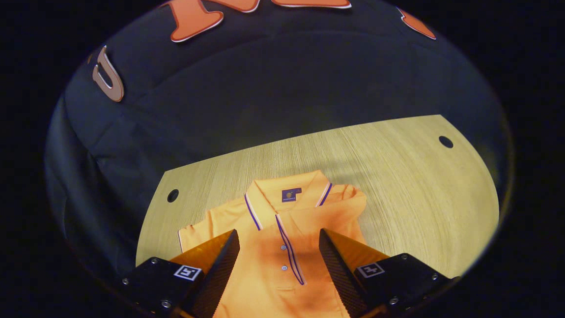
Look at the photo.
Query: Is distance camera to the wooden table at x=401, y=184 smaller than 50 centimeters? Write 1 for yes and 0 for no.
Result: 1
Query: At what distance from the camera does the spot at pixel x=207, y=100 appear in cm?
Result: 30.8 centimeters.
Query: Depth reading at the spot at pixel x=359, y=210 in cm?
Result: 21.8 centimeters.
Query: Distance, the spot at pixel x=180, y=239 to the wooden table at x=401, y=184 in cm?
Result: 50.1 centimeters.
Query: Find the real distance, not the image one, between the spot at pixel x=195, y=270 and the spot at pixel x=385, y=156. Give it in cm.
Result: 38.7 centimeters.
Query: Please report how much more distance separates the camera from the spot at pixel x=406, y=178 than from the spot at pixel x=195, y=270. Give it in cm.
Result: 19.0 centimeters.
Query: If I'm looking through this camera, how far away is the spot at pixel x=281, y=190 in cm?
Result: 30.5 centimeters.
Query: Roughly how far is the spot at pixel x=281, y=190 from the spot at pixel x=359, y=210 in the actual scene in cm?
Result: 15.5 centimeters.
